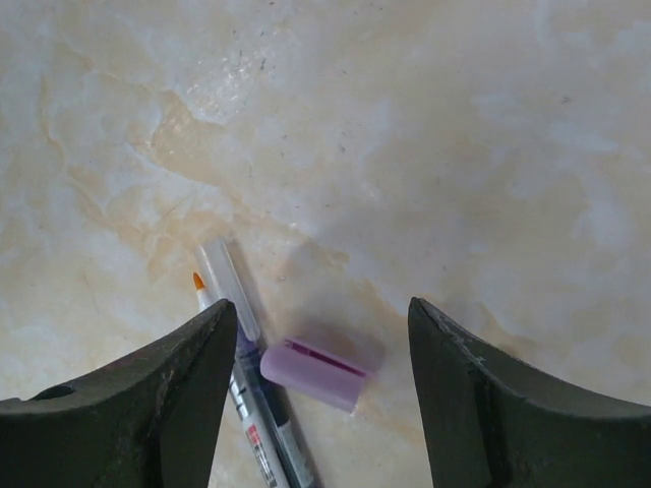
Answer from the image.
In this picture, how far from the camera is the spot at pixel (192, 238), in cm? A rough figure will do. Roughly 19 centimeters.
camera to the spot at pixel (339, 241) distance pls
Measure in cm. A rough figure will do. Roughly 18 centimeters.
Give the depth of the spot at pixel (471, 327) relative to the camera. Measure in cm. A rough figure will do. Roughly 17 centimeters.
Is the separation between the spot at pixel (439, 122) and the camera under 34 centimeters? Yes.
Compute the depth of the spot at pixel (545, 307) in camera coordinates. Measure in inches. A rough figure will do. Roughly 6 inches.
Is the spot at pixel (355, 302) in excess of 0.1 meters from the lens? Yes.
